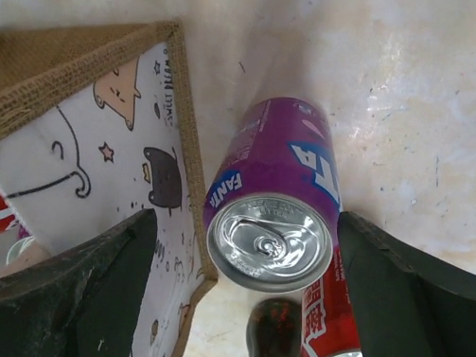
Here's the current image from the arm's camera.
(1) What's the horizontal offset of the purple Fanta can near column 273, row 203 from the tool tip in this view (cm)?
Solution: About 1.0 centimetres right, I think.
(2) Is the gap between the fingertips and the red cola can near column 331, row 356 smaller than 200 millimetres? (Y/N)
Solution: Y.
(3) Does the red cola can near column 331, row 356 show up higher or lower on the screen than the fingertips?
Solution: In the picture, the red cola can near column 331, row 356 appears lower than the fingertips.
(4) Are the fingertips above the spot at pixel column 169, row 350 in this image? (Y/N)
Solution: Y.
